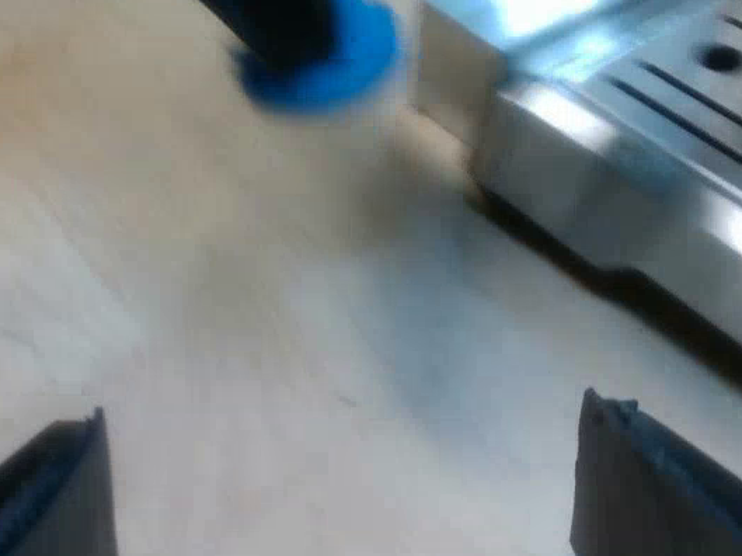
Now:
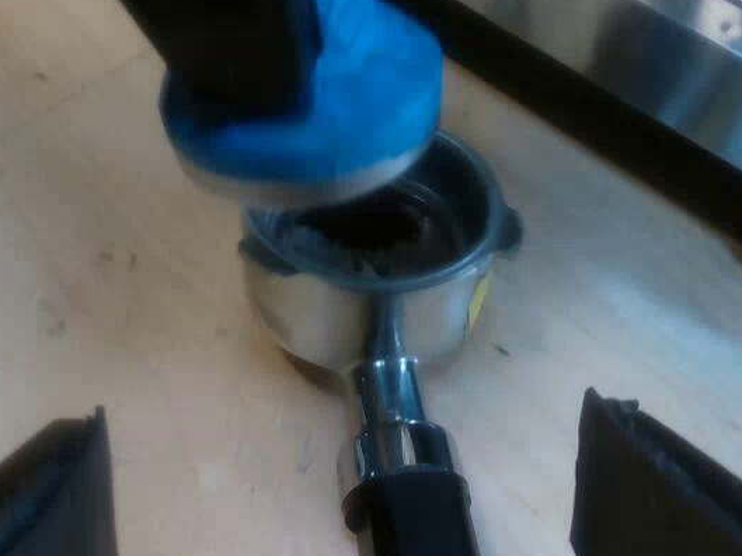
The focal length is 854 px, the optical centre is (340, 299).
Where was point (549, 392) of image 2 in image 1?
out of view
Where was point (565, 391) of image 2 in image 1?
out of view
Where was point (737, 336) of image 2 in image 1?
out of view
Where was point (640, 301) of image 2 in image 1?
out of view
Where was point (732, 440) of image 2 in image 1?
out of view
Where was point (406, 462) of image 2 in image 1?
out of view
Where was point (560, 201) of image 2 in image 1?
out of view
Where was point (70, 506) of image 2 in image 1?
on the gripper
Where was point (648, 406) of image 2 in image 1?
out of view
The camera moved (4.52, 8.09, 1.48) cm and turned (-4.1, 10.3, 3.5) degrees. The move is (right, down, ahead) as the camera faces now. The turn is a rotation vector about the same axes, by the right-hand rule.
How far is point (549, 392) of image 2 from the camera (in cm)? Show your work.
Match in image 1: out of view, so can't triangulate
Depth by eye ≈ 21.5 cm
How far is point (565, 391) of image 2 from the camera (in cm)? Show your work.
Match in image 1: out of view, so can't triangulate
Depth by eye ≈ 21.5 cm
